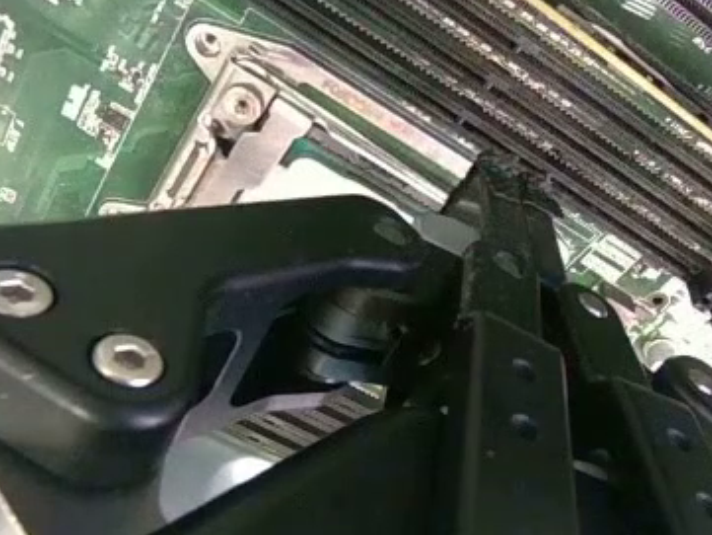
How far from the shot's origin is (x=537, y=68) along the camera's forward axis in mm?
160

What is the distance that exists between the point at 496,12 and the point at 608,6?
2.3cm

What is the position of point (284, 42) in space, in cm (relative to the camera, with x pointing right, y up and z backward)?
(-1.5, 4.8, -16.9)

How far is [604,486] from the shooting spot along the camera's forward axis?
0.088 m

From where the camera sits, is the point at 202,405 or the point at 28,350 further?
the point at 202,405

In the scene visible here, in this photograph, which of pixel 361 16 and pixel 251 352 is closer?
pixel 251 352

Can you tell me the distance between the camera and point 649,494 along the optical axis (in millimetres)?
80

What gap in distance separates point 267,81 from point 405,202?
4.1 centimetres

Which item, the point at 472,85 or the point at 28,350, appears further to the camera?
the point at 472,85

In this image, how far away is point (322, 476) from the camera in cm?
7.4

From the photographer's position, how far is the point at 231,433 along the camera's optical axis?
24.8cm

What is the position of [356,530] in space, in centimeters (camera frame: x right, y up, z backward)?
(0.0, -2.3, -7.0)

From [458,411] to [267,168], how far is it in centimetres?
10.9

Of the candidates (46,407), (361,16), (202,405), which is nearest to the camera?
(46,407)

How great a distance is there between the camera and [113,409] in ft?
0.227

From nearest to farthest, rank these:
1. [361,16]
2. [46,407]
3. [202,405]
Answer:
1. [46,407]
2. [202,405]
3. [361,16]

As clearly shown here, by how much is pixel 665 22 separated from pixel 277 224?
10.0cm

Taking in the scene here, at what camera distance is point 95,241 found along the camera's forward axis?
0.279 ft

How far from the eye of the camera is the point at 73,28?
17.5 cm

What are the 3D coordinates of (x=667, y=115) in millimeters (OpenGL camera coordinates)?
(68, 33, -164)

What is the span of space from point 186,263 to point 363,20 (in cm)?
9.1

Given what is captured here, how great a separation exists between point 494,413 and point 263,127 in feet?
0.359

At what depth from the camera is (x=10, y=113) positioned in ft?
0.626
